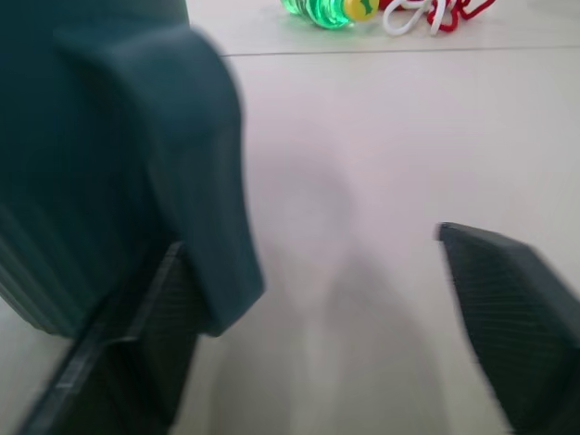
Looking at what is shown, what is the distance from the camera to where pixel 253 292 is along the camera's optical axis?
89 mm

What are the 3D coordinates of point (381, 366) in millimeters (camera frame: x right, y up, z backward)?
(27, -44, -106)

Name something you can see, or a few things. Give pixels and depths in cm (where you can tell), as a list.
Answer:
- mug [94,169]
- green bottle [322,8]: 31.6 cm

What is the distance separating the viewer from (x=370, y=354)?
11.0cm

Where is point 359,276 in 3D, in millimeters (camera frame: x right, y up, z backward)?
(25, -21, -132)

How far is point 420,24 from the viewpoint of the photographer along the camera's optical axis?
34.9cm

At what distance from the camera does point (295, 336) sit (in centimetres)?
11.6

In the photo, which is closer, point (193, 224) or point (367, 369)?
point (193, 224)

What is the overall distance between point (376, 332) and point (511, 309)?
0.052 m

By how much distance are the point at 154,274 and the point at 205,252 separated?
10 millimetres

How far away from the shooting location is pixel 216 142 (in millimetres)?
60

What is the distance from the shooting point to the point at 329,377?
106mm

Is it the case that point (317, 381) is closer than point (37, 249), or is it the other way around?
point (37, 249)

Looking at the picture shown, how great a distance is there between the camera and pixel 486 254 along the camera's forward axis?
7.7 cm

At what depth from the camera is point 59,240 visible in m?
0.071

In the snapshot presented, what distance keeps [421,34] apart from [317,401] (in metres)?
0.335

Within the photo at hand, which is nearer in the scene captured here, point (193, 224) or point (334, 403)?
point (193, 224)
